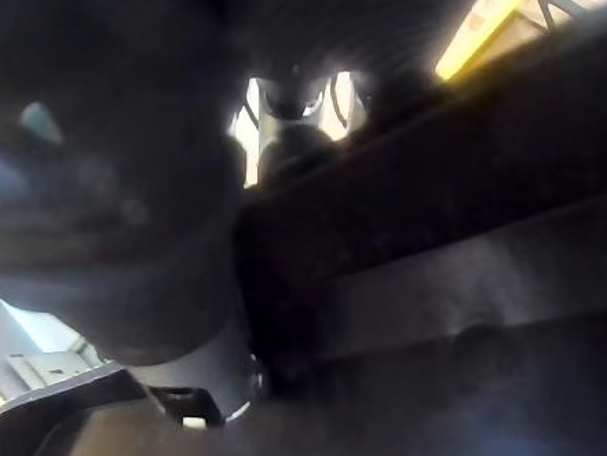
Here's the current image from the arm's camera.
Depth of the point at (398,14) from the viewer? Roughly is fine.
Answer:
61 mm
Work out how far the point at (554,232) is from the camera's viewpoint. Roughly is fine.
Answer:
97 mm
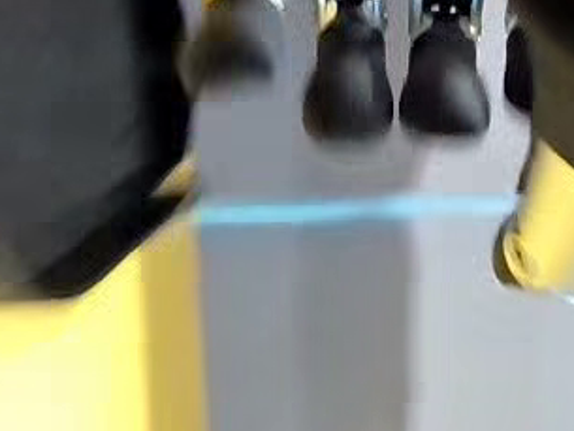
Depth of the point at (228,288) from the viewer? Roughly is fine.
Answer:
880 mm
Work out how far the point at (559,352) is from the camera's viewpoint. Roughly is fine.
Answer:
894 mm
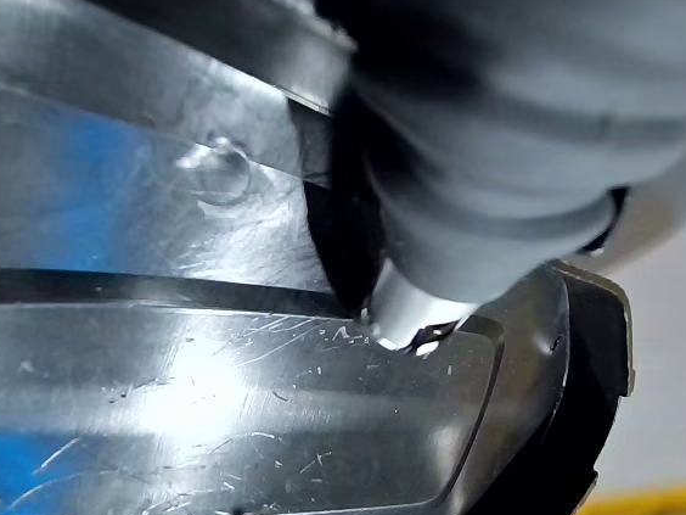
Depth of the point at (354,379) from the viewer? Roughly is fine.
Answer:
178 mm
Work out how far the point at (68,371) is from the camera's viewpoint. Roughly is fine.
Answer:
125 mm
